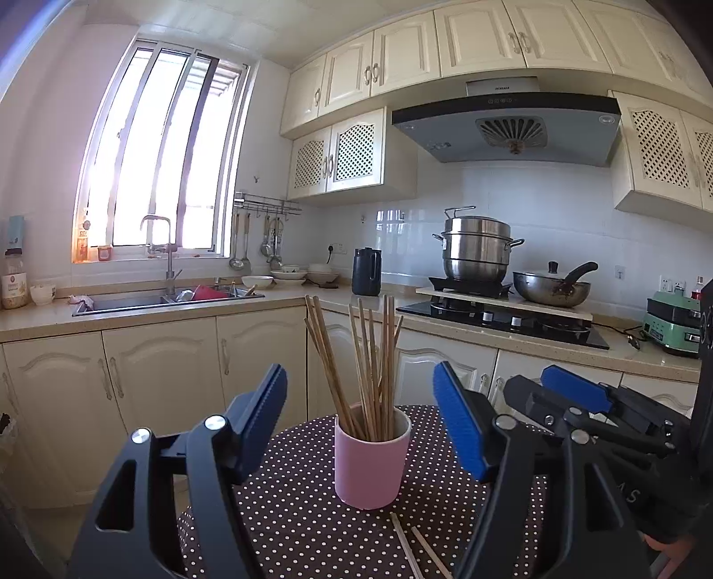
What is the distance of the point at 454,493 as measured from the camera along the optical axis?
0.882ft

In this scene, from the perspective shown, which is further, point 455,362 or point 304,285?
point 304,285

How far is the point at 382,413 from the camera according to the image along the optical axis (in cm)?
29.8

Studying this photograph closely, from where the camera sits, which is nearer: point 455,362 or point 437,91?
point 455,362

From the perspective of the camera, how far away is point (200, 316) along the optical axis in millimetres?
825

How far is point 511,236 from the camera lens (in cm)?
114.3

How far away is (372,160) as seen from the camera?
123.0cm

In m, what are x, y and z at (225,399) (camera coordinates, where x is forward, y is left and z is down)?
(0.919, 0.515, 0.392)

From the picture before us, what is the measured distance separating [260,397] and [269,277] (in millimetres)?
1394

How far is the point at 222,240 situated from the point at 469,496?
1.625 m

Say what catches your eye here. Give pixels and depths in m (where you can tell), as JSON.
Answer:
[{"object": "sink", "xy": [167, 301]}, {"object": "steel steamer pot", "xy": [478, 247], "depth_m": 0.926}, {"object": "dotted cloth", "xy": [303, 512], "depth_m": 0.235}, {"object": "wok", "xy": [551, 287], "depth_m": 0.716}, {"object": "pink cup", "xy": [371, 463], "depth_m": 0.237}]

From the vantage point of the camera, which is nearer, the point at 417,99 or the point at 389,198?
the point at 417,99

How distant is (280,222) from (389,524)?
5.582 feet

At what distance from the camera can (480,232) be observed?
0.916m

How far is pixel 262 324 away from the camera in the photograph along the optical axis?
103.5 centimetres

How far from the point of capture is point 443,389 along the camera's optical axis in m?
0.109

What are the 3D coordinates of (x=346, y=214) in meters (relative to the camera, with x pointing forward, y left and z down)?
(1.789, 0.085, -0.563)

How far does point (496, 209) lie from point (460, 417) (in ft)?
4.413
